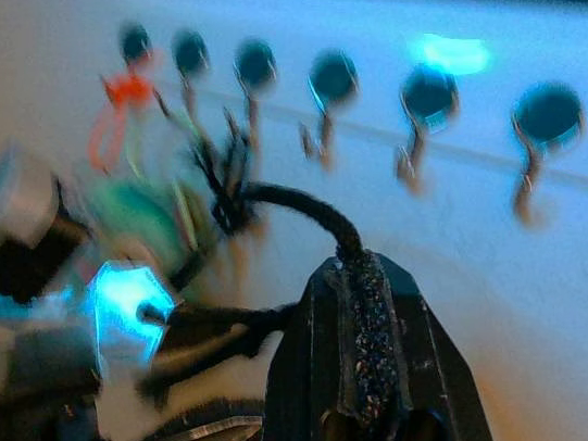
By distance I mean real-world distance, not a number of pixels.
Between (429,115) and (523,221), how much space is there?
54mm

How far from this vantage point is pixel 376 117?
187 millimetres

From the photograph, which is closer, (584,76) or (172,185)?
(584,76)

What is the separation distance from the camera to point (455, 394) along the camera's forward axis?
0.225 feet

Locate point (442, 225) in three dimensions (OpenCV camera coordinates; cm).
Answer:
(6.0, 0.2, 17.5)

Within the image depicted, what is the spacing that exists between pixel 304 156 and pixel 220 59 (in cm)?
7.2

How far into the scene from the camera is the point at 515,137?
0.16 metres

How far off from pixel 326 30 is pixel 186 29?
0.279 feet

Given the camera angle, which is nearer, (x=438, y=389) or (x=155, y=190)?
(x=438, y=389)

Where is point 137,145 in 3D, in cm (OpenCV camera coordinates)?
(-9.1, -4.4, 26.1)

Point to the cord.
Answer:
(290, 203)

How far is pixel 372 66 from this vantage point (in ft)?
0.61

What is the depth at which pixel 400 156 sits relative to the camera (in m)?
0.18

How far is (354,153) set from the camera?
19.3cm

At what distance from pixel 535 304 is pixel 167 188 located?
0.19 m

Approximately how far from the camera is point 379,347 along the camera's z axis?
7.5 centimetres

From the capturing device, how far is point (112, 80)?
0.881 ft

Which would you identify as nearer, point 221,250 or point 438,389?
point 438,389
